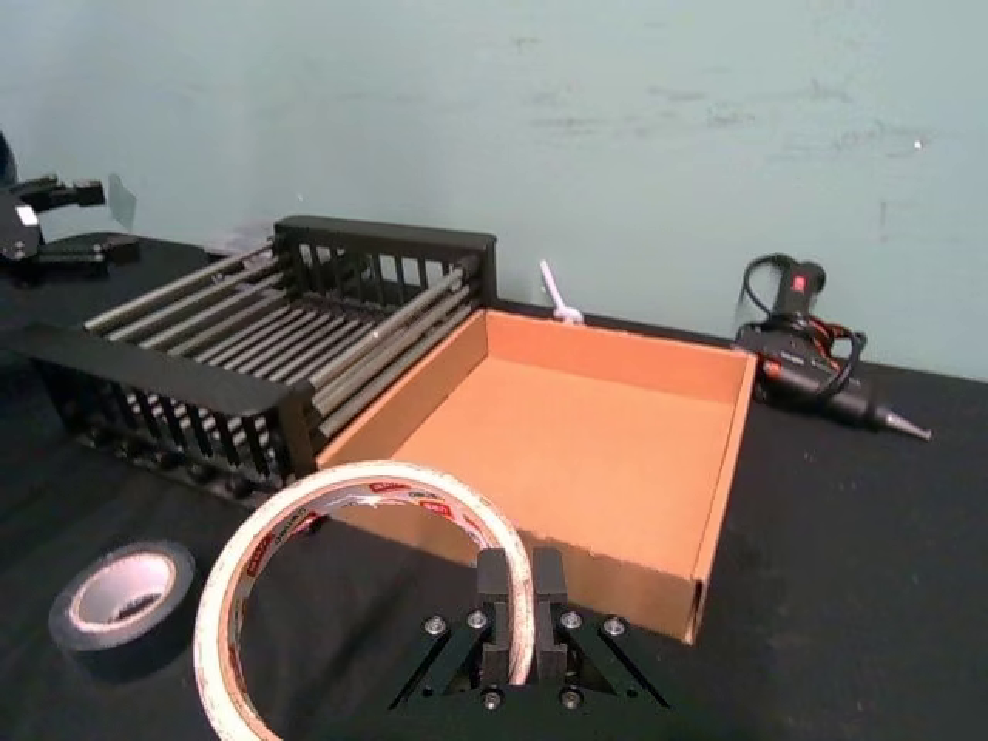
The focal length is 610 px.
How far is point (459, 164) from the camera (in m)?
0.548
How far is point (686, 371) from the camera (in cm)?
41.4
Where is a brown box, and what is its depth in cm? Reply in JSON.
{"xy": [598, 436], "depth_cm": 38.8}
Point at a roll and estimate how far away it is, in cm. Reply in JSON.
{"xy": [90, 618], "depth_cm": 27.0}
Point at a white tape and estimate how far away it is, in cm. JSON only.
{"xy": [372, 482], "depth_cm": 19.8}
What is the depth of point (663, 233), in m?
0.488
